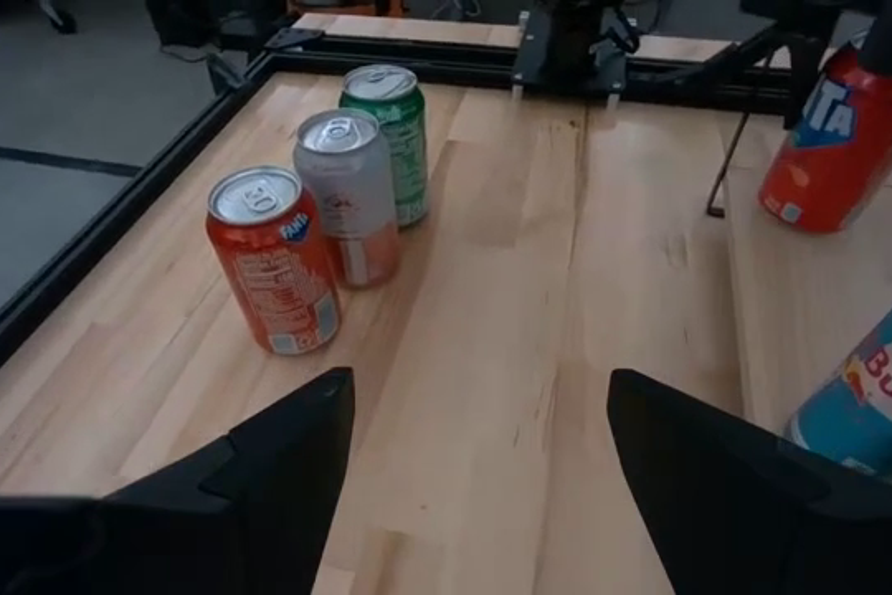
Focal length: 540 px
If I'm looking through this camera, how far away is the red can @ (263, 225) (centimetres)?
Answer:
29.4 centimetres
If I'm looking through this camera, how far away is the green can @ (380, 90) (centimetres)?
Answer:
38.0 centimetres
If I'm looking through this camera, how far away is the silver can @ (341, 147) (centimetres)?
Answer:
33.8 centimetres
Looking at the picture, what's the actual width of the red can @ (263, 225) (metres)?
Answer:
0.060 metres
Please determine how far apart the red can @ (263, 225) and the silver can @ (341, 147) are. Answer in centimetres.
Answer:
7.9 centimetres
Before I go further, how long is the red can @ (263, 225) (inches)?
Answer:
4.9 inches
